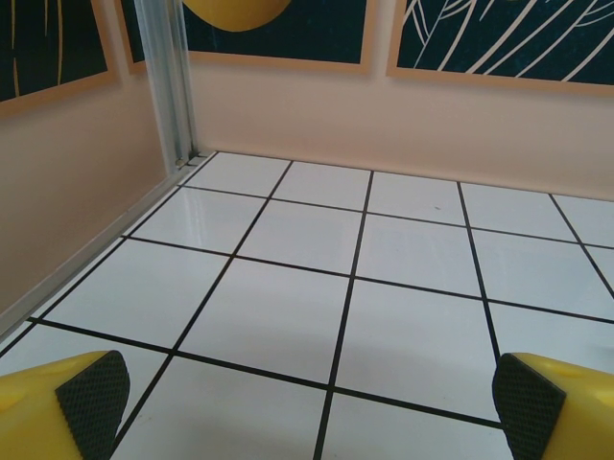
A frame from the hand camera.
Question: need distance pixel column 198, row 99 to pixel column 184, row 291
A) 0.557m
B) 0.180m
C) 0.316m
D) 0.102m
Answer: C)

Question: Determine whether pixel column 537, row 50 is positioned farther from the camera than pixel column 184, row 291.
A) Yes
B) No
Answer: A)

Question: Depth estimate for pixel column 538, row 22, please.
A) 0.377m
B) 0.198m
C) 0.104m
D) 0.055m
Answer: A)

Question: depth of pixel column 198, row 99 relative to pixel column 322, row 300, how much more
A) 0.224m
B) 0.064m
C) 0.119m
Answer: A)

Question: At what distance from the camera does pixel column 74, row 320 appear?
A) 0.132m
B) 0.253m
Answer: B)

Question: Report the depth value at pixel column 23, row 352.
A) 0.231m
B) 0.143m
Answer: A)

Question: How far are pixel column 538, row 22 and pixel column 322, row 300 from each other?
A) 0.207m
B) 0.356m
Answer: B)

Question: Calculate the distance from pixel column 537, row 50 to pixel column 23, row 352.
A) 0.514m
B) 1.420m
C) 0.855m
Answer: A)

